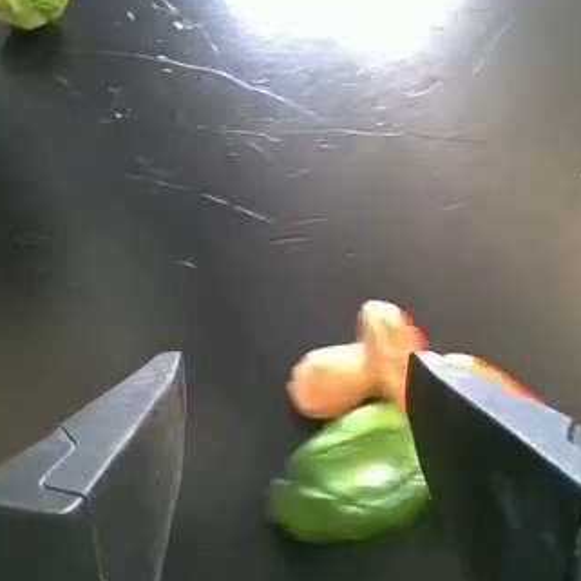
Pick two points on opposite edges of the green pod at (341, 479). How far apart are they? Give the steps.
Actual span ≈ 2.4 cm
Endpoints: (324, 427), (361, 538)
Span in the image = √((361 - 324)² + (538 - 427)²) = 117 px
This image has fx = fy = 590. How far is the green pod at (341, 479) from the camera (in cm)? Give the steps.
Distance from the camera = focal length · actual span / span in the image = 590 · 2.4 / 117 = 12.1 cm
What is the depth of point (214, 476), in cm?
14.1
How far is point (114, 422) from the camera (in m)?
0.075
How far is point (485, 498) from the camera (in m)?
0.078
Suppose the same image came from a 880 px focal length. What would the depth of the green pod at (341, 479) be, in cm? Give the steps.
Distance from the camera = focal length · actual span / span in the image = 880 · 2.4 / 117 = 18.1 cm
